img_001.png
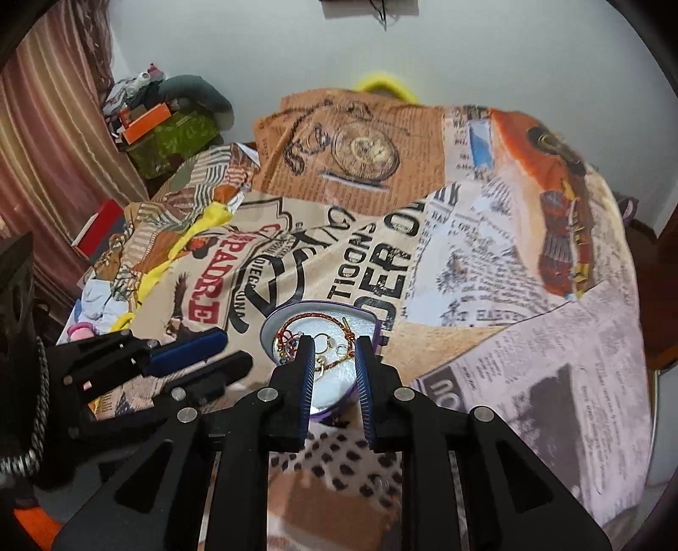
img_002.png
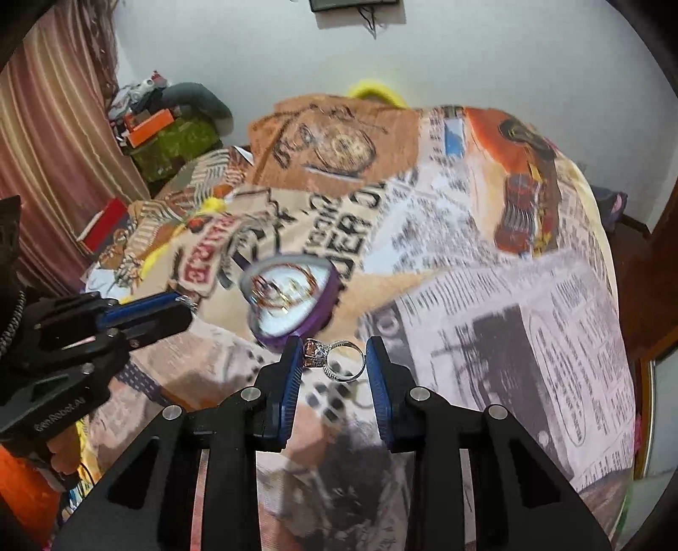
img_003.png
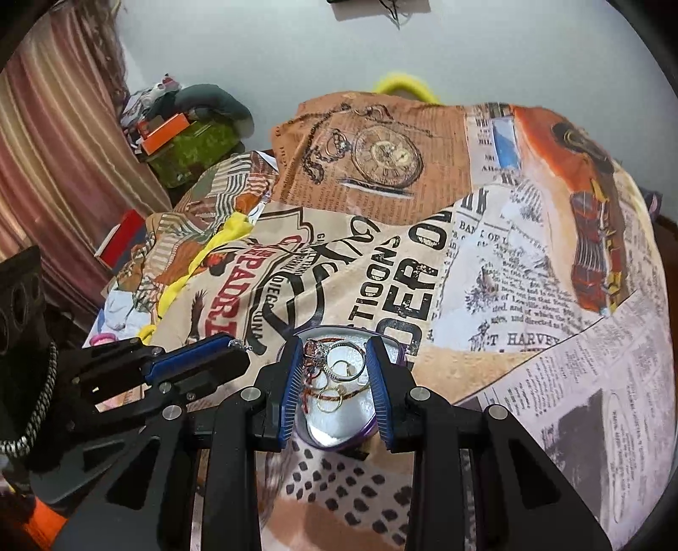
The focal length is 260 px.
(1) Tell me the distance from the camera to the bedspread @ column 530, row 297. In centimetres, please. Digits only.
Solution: 18.2
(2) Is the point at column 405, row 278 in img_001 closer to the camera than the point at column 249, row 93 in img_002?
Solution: yes
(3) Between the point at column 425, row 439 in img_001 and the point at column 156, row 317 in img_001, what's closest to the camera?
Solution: point at column 425, row 439 in img_001
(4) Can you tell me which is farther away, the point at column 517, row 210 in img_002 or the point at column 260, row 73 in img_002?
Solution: point at column 260, row 73 in img_002
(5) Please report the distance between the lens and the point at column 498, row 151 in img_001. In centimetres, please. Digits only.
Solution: 41.2
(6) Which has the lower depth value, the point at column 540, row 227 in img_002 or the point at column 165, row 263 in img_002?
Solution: point at column 540, row 227 in img_002
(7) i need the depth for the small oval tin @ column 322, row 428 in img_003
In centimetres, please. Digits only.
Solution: 16.6
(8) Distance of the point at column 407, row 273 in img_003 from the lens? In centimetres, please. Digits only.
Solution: 24.0
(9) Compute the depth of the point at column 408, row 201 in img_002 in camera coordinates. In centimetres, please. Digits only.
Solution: 33.3
